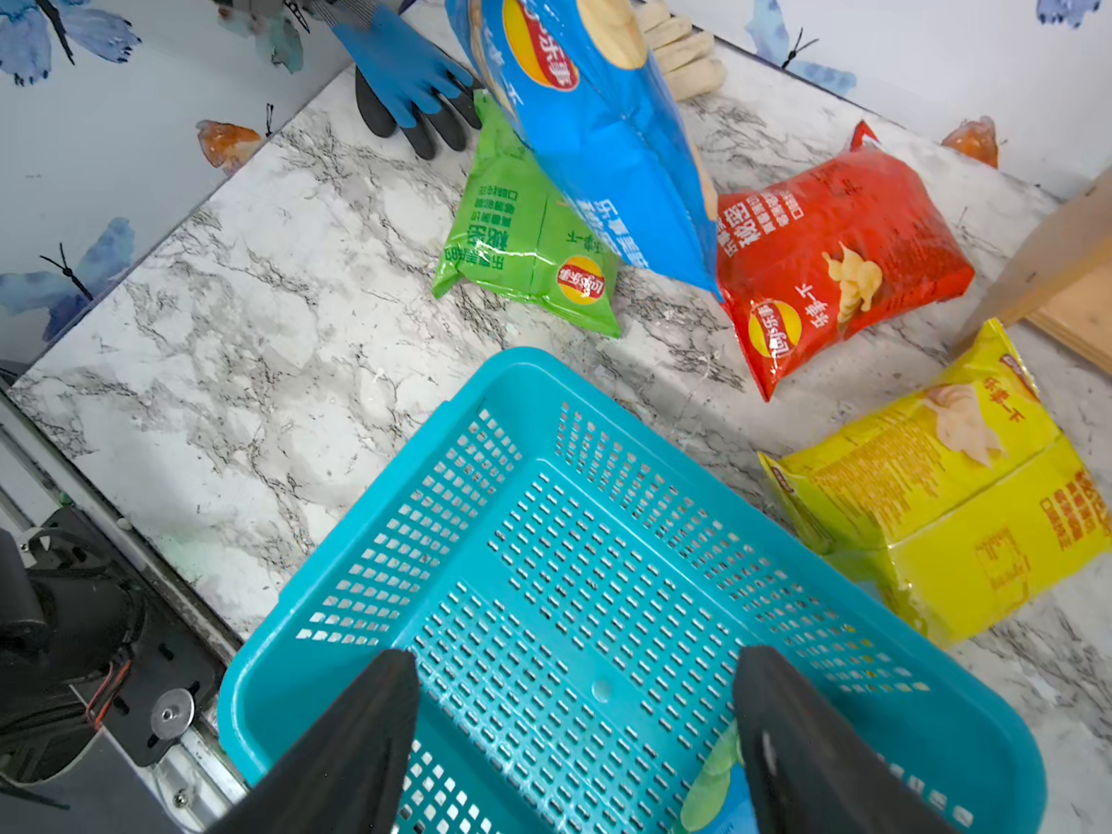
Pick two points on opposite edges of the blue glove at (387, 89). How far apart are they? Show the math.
Actual size ≈ 10.9 cm
Edge pixels: (364, 119), (427, 41)
Apparent size = √((427 - 364)² + (119 - 41)²) = 100 px
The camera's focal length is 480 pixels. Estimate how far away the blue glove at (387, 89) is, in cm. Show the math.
Depth = focal length × actual size / apparent size = 480 × 10.9 / 100 = 52.3 cm
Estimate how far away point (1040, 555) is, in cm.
29.8
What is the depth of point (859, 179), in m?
0.367
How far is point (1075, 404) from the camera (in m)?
0.384
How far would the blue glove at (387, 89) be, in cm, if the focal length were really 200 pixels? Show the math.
Depth = focal length × actual size / apparent size = 200 × 10.9 / 100 = 21.8 cm
